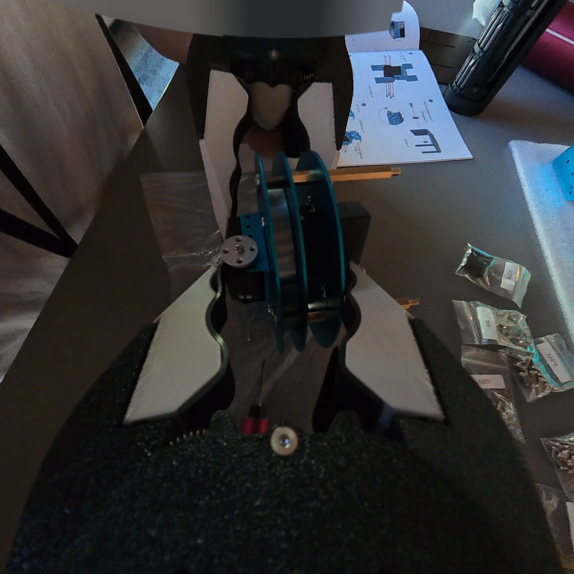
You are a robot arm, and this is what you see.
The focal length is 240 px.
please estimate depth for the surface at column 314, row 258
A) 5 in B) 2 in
A)
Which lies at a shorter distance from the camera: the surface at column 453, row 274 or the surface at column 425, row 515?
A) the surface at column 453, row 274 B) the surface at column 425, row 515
B)
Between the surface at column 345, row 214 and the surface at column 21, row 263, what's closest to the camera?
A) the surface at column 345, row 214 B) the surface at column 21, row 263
A)
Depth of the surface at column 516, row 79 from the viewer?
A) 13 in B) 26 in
A)
